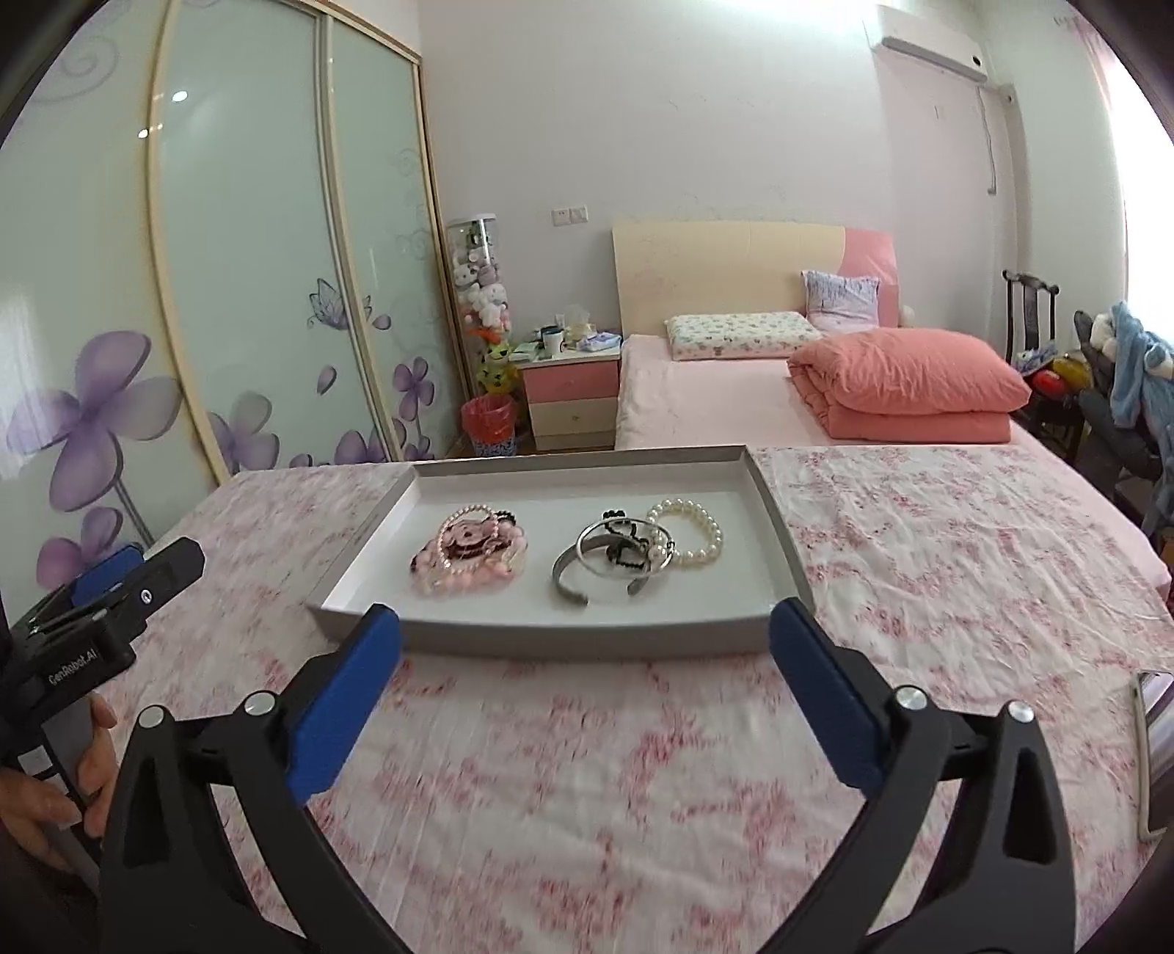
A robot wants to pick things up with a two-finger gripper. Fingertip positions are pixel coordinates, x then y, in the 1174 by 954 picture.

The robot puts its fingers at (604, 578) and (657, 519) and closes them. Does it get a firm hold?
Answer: Yes

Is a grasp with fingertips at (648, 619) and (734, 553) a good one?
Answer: No

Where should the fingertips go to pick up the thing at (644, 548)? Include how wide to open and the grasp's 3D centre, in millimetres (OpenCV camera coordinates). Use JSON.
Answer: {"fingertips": [[592, 578], [678, 523]], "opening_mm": 88, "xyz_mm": [39, 54, 333]}

